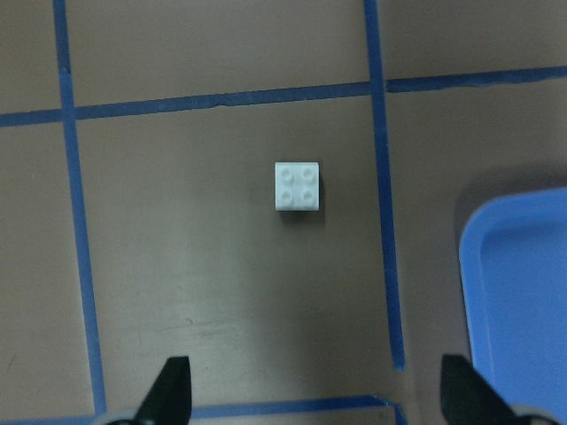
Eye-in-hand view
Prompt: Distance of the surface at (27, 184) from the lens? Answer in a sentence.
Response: The distance between the lens and the surface at (27, 184) is 33.0 centimeters.

